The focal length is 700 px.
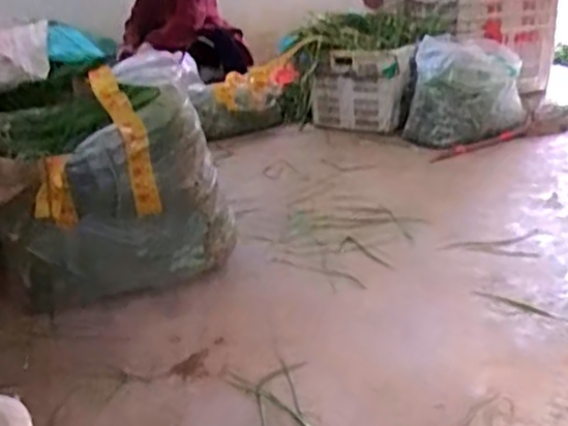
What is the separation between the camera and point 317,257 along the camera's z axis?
2009 mm

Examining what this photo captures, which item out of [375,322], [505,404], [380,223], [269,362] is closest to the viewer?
[505,404]

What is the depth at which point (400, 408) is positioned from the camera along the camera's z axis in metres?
1.310

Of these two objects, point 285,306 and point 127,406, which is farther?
point 285,306

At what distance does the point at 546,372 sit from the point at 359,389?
377 millimetres

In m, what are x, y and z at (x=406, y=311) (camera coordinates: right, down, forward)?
(0.291, 0.235, 1.677)

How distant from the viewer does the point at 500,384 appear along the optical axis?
1.374 metres

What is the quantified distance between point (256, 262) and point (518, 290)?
27.33 inches

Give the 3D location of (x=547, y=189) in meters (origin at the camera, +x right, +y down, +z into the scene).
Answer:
(0.899, -0.079, 2.405)

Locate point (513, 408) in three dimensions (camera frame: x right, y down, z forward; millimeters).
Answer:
(424, 362, 1303)

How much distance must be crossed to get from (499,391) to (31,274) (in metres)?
1.115

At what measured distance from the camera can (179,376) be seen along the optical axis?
1471mm

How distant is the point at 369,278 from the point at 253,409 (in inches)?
24.80

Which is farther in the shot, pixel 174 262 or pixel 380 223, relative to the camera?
pixel 380 223

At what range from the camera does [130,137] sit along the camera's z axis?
1.679 m

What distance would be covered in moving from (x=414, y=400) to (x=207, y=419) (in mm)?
392

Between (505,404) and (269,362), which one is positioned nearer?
(505,404)

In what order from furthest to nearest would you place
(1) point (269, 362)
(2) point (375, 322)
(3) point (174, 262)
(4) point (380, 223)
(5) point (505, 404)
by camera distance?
(4) point (380, 223) > (3) point (174, 262) > (2) point (375, 322) > (1) point (269, 362) > (5) point (505, 404)

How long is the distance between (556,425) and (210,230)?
3.202 feet

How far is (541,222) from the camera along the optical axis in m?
2.139

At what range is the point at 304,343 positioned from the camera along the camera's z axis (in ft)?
5.021

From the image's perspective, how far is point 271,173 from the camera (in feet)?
9.074

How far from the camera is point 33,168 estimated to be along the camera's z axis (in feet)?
5.459
